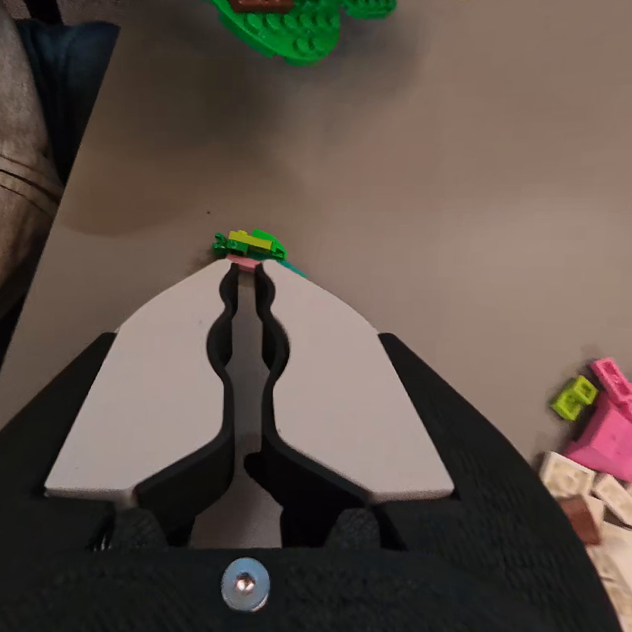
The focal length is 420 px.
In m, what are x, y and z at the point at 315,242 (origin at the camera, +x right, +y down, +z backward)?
(-0.002, -0.031, -0.175)

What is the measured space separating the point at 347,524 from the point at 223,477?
27 mm

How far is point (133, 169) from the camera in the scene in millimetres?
165

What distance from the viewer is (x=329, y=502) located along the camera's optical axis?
72 millimetres

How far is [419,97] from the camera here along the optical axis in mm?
193

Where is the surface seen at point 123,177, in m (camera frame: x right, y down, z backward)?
(-0.082, -0.059, -0.164)

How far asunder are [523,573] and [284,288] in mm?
73

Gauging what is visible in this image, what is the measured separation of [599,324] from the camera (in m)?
0.192

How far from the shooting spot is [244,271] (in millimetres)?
168

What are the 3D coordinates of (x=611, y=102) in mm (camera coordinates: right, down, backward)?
(129, -96, -208)

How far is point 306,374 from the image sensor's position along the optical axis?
0.086 meters

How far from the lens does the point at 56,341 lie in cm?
15.1

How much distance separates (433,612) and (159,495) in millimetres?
40

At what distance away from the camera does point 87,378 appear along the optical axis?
0.078 metres

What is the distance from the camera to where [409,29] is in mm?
197

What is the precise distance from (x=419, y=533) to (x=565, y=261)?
0.539ft
